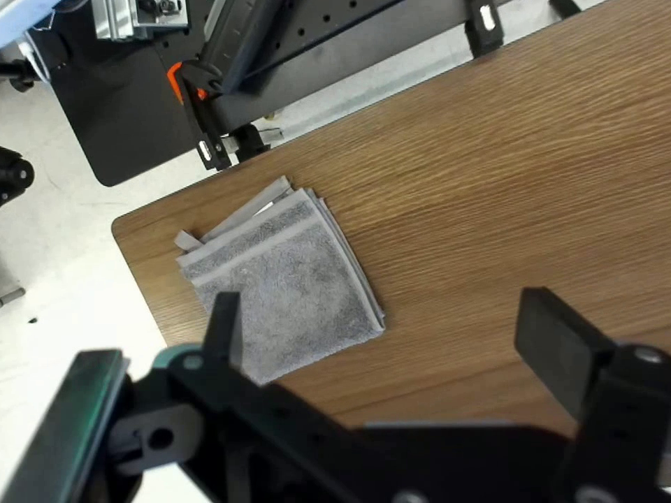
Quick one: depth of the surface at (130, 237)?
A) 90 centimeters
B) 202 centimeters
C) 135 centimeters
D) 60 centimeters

D

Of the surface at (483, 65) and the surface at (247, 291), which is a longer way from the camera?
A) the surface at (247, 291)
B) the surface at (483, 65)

A

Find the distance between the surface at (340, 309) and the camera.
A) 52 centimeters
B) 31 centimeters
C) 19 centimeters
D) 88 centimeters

A

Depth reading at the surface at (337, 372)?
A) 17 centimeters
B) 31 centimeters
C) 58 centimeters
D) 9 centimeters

C

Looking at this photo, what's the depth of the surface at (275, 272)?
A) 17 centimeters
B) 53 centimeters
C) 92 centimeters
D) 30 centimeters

B

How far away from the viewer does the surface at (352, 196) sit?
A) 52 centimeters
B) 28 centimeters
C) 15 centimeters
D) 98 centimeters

A

